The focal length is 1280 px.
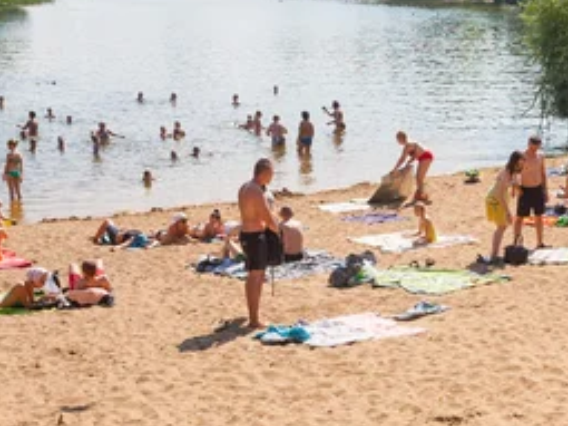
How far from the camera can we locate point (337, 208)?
75.7 ft

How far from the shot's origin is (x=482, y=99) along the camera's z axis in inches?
1726

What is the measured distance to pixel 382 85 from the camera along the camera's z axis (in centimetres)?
4947

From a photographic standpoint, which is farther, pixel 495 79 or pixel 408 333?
pixel 495 79

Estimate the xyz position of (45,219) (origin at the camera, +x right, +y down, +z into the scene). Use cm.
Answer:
(-476, 14, 2630)

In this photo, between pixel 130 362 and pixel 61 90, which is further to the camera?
pixel 61 90

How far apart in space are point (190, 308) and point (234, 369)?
3214mm

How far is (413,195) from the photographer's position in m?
22.8

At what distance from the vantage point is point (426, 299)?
14.6 meters

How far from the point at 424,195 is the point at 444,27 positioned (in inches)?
2243

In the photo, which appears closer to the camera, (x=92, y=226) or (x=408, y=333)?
(x=408, y=333)

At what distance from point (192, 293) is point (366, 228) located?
5192 mm

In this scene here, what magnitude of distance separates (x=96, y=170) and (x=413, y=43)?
120 ft

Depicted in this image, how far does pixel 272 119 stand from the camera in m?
39.1

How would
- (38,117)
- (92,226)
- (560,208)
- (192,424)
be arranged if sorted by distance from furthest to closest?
(38,117), (92,226), (560,208), (192,424)

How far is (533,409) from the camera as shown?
33.1 ft

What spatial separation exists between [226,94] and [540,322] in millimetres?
36212

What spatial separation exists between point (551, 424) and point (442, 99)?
116ft

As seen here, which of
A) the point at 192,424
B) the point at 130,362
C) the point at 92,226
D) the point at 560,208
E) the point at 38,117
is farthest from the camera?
the point at 38,117

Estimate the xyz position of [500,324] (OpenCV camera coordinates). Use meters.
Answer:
(2.21, 1.14, 12.99)

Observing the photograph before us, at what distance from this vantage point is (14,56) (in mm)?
62541

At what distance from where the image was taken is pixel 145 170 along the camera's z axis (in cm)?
3112

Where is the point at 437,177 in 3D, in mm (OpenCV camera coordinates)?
(3302, -767, 27374)
